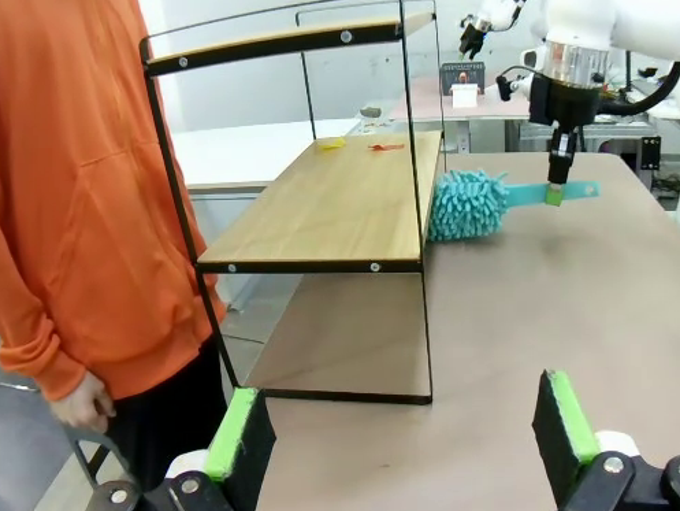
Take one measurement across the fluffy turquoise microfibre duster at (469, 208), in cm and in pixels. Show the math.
Real size ~ 10.2 cm
Edge pixels: (469, 171), (469, 237)
Size in the image = 237 - 171 = 66 px
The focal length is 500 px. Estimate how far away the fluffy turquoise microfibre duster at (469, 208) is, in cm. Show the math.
Depth = focal length * real size / size in the image = 500 * 10.2 / 66 = 77.3 cm
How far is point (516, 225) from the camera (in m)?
0.784
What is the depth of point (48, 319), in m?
0.533
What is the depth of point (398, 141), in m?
0.705
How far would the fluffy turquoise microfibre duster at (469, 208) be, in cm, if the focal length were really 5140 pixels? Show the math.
Depth = focal length * real size / size in the image = 5140 * 10.2 / 66 = 794.4 cm
